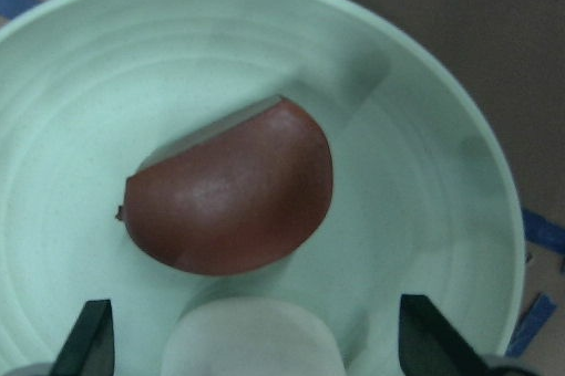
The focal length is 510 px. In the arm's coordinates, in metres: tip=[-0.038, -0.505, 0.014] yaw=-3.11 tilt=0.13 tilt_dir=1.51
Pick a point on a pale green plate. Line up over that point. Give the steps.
Pale green plate: pixel (24, 147)
Going straight down, the gripper lands at: (253, 316)
Error right in the picture ≈ -0.072 m
Error up in the picture ≈ 0.051 m
Picture right, in the arm's axes = (cos(yaw), sin(yaw)) = (cos(-3.11), sin(-3.11)) = (-1.000, -0.032)
Picture up, in the arm's axes = (-sin(yaw), cos(yaw)) = (0.032, -1.000)
Move = error right * picture right + error up * picture up = -0.072 * (-1.000, -0.032) + 0.051 * (0.032, -1.000) = (0.074, -0.049) m
New position = tip + move = (-0.038, -0.505) + (0.074, -0.049) = (0.036, -0.554) m
Distance to move = sqrt(0.074^2 + (-0.049)^2) = 0.089 m
Lined up before moving (within 0.02 m)? 0.089 >= 0.02, so no
